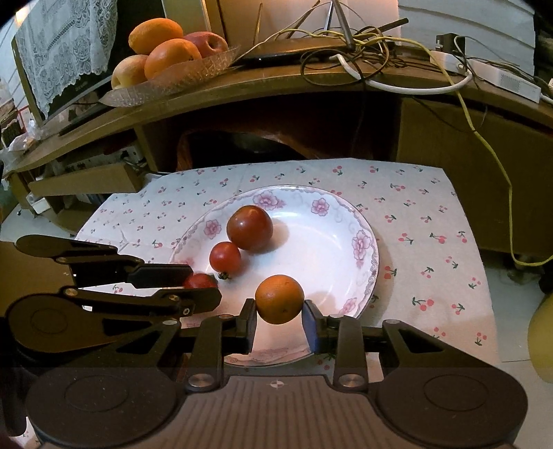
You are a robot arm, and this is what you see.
(1) Answer with the object that is smaller in real life, the small red tomato at pixel <225, 259> or the dark red tomato at pixel <250, 225>.
Solution: the small red tomato
(2) Direction check: does moving the cherry-print cloth at pixel <431, 283> to the small red tomato at pixel <225, 259> mean going left or right in the image?
Solution: left
(3) Locate the dark red tomato at pixel <250, 225> first; is the cherry-print cloth at pixel <431, 283> on its left or right side in the image?
Solution: right
(4) Using the cherry-print cloth at pixel <431, 283> as the anchor, say whether the small brown round fruit at pixel <279, 296> is right or left of it in the image.
Solution: left
(5) In the photo, is the white floral plate at pixel <323, 244> further right or further left than the cherry-print cloth at pixel <431, 283>?
Solution: left
